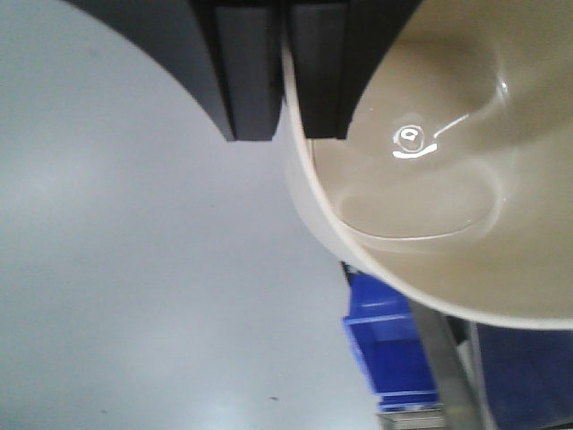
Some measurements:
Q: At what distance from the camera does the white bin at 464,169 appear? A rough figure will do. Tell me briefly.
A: 17 cm, roughly.
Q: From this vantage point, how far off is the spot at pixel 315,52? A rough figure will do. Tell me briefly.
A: 8 cm from the camera.
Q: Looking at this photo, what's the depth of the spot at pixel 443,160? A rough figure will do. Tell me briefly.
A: About 18 cm from the camera.
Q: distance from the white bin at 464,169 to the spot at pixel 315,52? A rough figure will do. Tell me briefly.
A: Roughly 11 cm.
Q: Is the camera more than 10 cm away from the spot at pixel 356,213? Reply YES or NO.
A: YES
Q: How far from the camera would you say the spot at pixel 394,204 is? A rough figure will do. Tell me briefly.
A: Roughly 18 cm.
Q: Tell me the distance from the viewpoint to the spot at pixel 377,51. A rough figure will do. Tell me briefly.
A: It's roughly 8 cm from the lens.
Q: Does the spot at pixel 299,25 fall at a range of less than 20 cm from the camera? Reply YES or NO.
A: YES
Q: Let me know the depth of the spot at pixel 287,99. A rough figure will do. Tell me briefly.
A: I'd estimate 10 cm.
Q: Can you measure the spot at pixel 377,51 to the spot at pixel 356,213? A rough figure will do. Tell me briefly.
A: Best guess: 10 cm.
